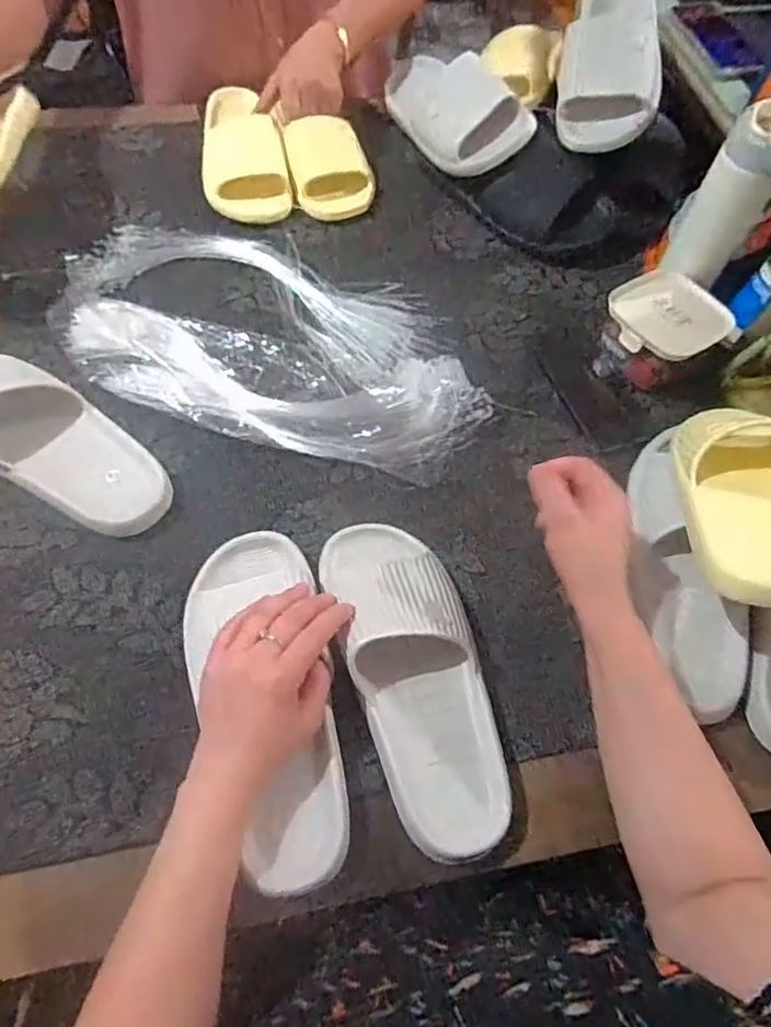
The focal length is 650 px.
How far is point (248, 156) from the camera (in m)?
0.784
